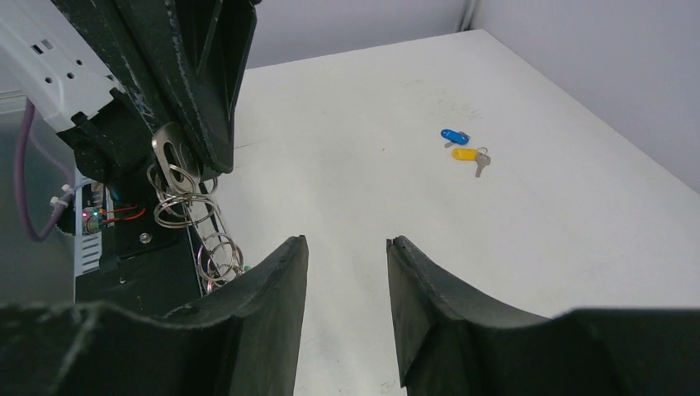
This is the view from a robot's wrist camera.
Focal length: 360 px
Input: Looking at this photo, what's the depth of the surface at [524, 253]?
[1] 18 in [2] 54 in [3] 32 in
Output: [1] 18 in
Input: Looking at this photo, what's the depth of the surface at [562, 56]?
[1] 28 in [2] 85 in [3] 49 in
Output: [1] 28 in
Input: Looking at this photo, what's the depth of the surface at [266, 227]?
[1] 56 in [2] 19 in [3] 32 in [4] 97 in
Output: [2] 19 in
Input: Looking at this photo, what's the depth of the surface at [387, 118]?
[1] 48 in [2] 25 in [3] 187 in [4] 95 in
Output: [2] 25 in
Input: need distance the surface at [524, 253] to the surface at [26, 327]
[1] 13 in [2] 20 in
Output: [2] 20 in
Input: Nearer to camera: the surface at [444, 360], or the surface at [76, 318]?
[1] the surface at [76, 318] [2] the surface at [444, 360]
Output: [1] the surface at [76, 318]
